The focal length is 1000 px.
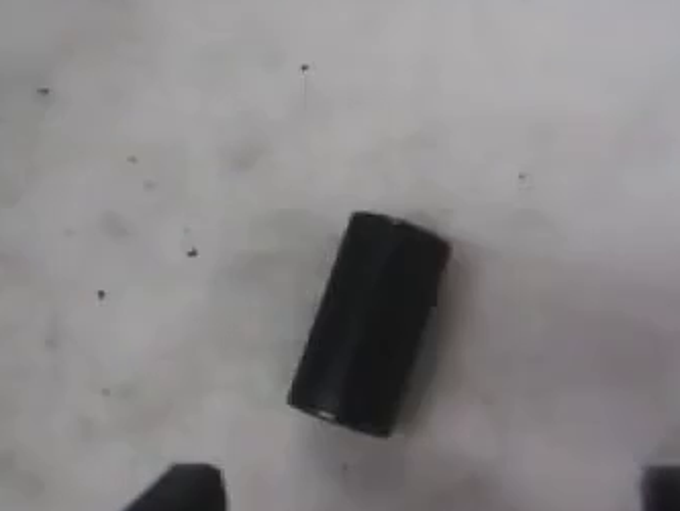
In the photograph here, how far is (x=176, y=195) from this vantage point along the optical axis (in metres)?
0.18

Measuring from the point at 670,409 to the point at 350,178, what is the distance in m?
0.07

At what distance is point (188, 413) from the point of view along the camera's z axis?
0.579 feet

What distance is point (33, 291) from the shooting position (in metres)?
0.18

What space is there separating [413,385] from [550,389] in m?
0.02

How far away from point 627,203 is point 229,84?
0.08 meters

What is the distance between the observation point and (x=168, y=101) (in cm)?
18.8

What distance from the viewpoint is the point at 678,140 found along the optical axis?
0.18 meters

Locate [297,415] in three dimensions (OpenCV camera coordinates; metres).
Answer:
(-0.007, 0.028, 0.175)

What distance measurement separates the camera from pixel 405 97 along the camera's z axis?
185 millimetres

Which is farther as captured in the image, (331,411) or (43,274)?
(43,274)

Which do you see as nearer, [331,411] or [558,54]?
[331,411]

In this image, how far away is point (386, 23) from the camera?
0.618 ft

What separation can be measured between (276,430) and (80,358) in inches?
1.43

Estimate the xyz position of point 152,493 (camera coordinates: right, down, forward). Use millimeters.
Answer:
(-20, 25, 108)

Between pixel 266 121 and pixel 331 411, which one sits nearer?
pixel 331 411

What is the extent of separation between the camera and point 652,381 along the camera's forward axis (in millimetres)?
173
